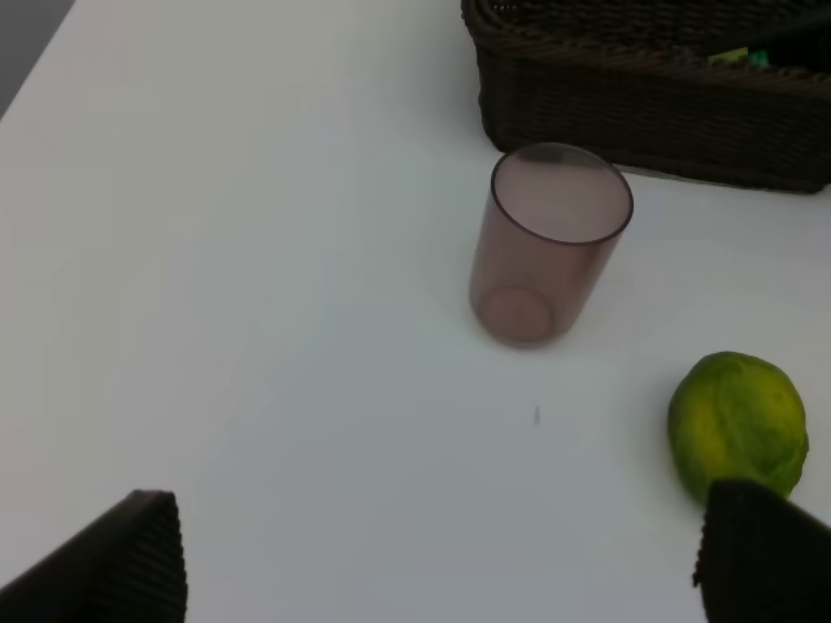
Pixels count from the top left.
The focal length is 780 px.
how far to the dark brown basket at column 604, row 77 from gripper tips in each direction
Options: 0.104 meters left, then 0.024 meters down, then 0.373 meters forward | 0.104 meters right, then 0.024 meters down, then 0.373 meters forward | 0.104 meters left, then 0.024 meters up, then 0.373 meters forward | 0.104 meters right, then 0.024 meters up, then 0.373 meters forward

0.104 meters right, then 0.024 meters up, then 0.373 meters forward

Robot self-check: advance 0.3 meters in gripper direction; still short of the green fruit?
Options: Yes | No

No

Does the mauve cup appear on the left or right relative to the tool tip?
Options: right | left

right

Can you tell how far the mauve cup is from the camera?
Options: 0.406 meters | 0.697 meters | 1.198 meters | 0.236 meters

0.406 meters

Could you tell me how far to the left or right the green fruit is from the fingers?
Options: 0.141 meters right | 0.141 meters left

0.141 meters right

